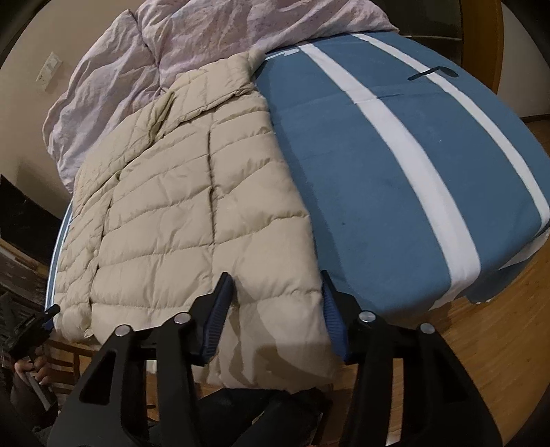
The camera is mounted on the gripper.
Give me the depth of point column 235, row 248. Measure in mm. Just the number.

136

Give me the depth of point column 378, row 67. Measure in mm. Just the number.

206

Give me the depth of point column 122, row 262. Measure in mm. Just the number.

173

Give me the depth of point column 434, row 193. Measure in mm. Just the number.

122

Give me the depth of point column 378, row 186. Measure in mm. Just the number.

141

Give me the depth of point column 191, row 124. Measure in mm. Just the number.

234

